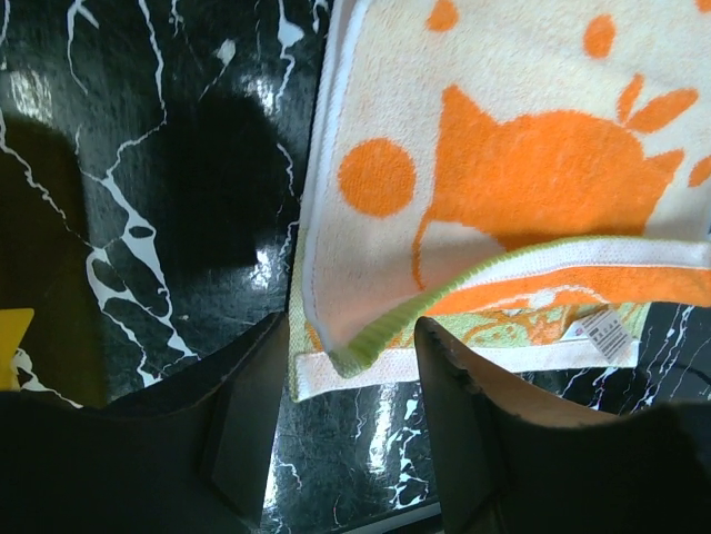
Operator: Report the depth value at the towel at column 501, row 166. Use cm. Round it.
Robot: 18 centimetres.
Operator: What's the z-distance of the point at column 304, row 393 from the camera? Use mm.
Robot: 187 millimetres.
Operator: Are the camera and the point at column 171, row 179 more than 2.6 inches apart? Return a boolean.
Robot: True
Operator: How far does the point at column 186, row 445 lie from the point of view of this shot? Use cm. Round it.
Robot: 6 centimetres.
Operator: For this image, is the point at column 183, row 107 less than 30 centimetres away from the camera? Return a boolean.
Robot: True
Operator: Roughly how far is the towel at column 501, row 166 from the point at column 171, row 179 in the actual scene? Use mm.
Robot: 129 millimetres.
